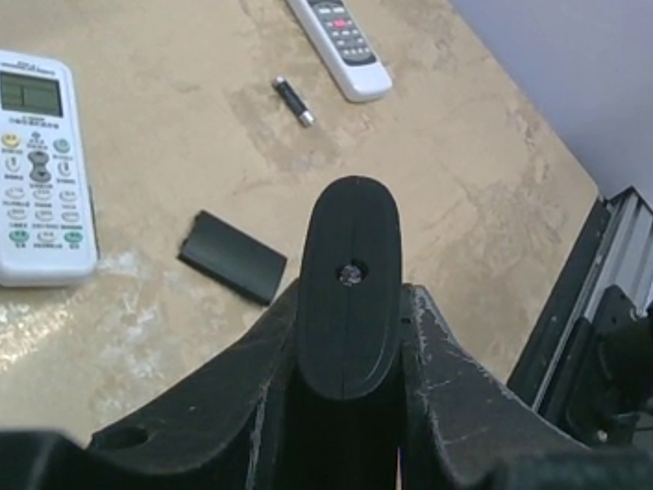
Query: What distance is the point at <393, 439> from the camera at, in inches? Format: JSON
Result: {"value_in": 4.0}
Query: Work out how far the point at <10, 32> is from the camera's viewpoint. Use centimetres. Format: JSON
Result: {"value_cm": 42.5}
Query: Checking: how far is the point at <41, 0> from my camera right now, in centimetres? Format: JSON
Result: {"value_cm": 44.8}
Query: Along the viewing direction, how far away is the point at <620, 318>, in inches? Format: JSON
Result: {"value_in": 26.1}
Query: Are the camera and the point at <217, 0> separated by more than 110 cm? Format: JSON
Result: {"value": false}
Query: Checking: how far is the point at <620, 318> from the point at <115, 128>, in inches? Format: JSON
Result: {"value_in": 18.9}
